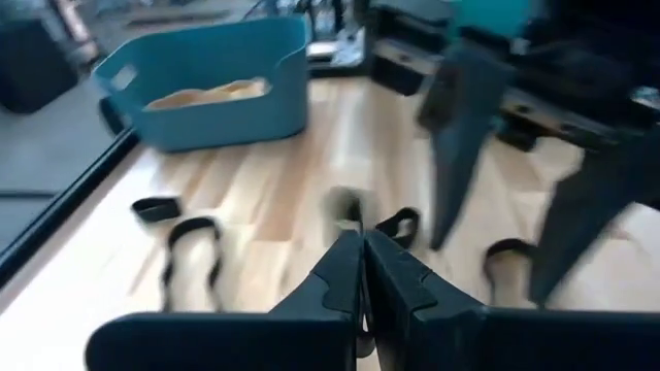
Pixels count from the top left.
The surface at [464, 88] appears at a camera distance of 0.14 m.
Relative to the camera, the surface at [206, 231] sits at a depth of 0.35 m.
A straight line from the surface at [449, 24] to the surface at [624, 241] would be 0.28 m long.
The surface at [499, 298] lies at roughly 0.27 m from the camera.
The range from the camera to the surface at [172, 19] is 4.24 m.
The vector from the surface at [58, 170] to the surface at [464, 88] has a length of 2.65 m.
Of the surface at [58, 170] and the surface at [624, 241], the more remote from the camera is the surface at [58, 170].
